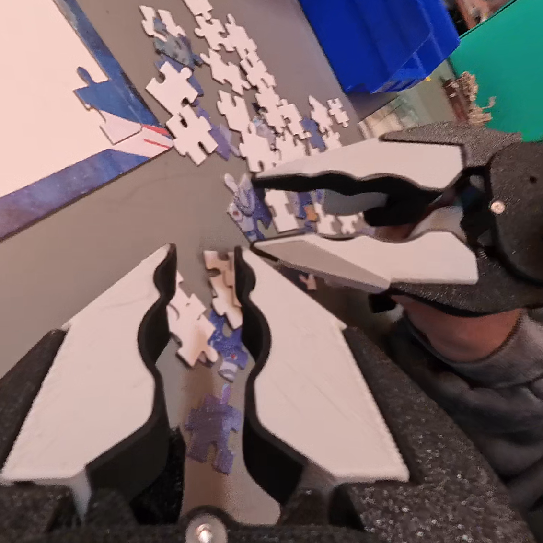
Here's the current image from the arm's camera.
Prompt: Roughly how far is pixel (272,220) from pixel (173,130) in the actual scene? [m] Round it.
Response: It comes to 0.09 m.

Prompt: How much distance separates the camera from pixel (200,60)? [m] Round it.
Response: Depth: 0.28 m.

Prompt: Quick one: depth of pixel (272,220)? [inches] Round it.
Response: 11 in or so.

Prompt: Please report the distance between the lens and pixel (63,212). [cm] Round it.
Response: 16 cm from the camera.

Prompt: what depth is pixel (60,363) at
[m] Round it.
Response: Close to 0.08 m.

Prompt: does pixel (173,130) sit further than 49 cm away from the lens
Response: No

